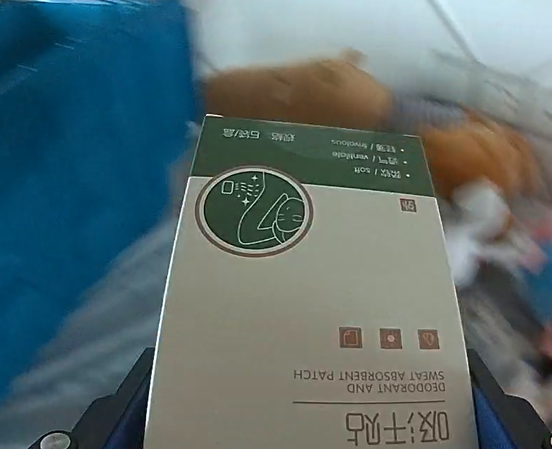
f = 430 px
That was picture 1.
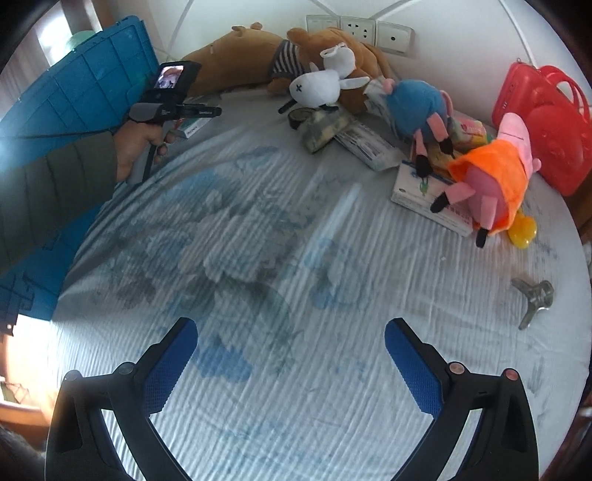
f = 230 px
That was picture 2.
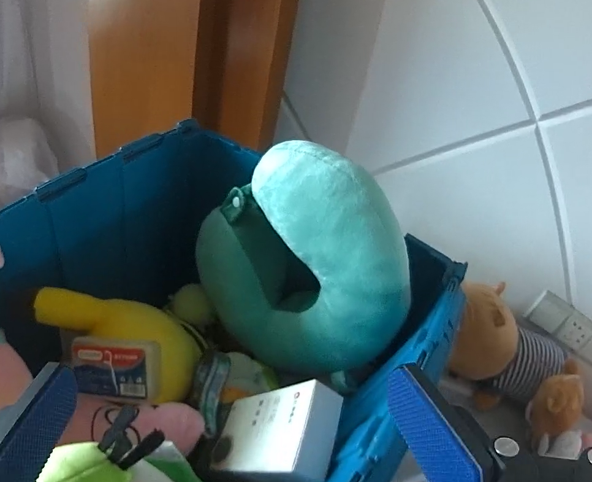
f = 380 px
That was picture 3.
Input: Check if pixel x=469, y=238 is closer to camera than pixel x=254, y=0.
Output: No
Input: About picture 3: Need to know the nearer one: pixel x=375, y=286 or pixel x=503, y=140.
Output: pixel x=375, y=286
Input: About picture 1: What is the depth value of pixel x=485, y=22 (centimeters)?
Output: 52.5
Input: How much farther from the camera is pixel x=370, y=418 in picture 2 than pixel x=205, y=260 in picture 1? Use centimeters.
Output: 7.3
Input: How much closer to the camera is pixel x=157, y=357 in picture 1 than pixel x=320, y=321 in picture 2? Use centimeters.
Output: 13.9
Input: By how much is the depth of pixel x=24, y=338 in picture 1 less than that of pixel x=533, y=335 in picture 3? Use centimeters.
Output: 22.7
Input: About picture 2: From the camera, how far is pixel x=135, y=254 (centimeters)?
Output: 29.6
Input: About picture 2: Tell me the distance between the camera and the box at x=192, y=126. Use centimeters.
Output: 39.0
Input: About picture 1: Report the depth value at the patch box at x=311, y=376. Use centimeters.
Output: 9.4
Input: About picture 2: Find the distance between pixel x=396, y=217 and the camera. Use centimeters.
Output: 27.0
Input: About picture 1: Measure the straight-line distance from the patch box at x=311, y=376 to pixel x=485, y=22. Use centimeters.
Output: 61.5
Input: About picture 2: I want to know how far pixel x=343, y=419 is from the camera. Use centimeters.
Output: 18.7
